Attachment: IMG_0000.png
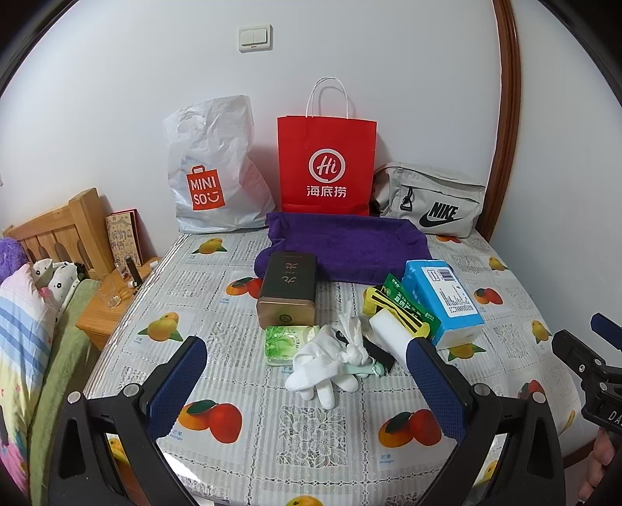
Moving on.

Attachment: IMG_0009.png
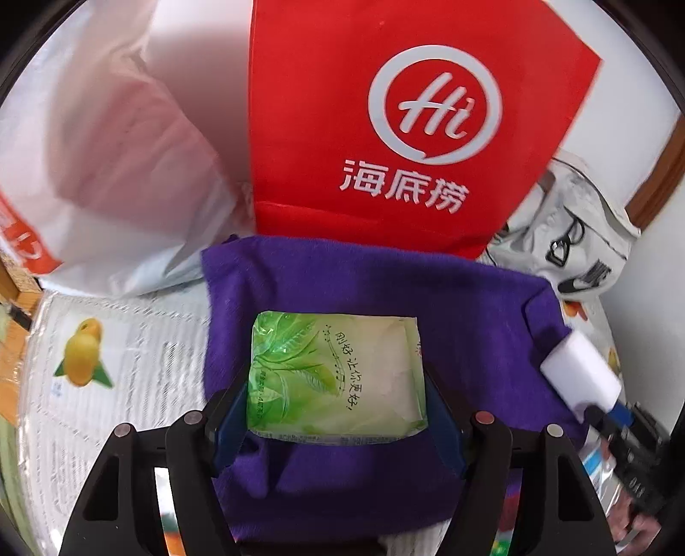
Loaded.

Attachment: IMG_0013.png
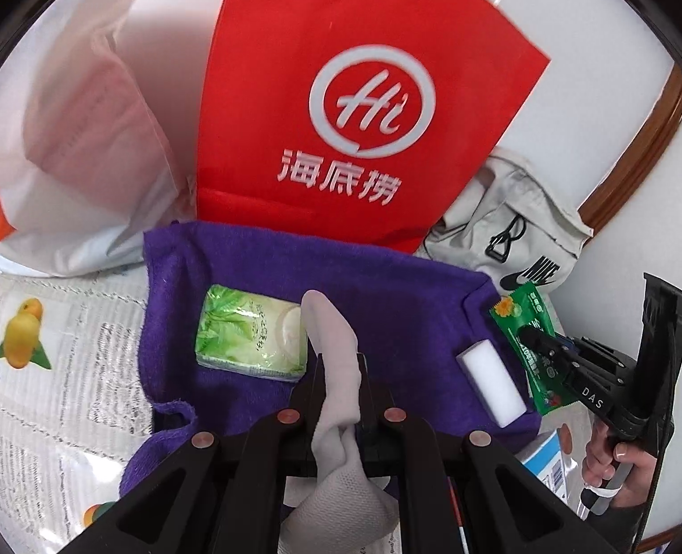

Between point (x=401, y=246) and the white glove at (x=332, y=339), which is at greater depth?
Point (x=401, y=246).
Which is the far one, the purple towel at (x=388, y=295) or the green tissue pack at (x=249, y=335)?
The purple towel.
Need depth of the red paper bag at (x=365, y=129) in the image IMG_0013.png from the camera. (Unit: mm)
170 mm.
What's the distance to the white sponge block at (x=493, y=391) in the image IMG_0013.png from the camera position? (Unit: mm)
196 mm.
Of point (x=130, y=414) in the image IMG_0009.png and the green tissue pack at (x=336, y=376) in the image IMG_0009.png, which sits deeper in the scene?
Point (x=130, y=414) in the image IMG_0009.png.
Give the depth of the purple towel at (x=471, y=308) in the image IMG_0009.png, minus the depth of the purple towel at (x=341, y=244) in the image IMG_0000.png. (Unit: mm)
-295 mm.
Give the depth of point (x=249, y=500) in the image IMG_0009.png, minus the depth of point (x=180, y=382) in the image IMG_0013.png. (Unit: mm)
-24 mm.
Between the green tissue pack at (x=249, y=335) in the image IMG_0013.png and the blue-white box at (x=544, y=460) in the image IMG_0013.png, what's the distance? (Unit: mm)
272 mm.
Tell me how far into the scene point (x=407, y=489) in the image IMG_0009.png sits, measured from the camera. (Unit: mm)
149 mm.
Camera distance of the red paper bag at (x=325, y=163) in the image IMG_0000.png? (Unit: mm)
518 mm.
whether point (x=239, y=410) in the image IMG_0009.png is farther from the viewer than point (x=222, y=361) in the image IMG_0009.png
No.
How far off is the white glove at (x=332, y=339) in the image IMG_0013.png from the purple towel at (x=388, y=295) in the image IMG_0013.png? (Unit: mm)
168 mm.
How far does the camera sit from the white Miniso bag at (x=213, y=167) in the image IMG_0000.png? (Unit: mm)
440 mm.
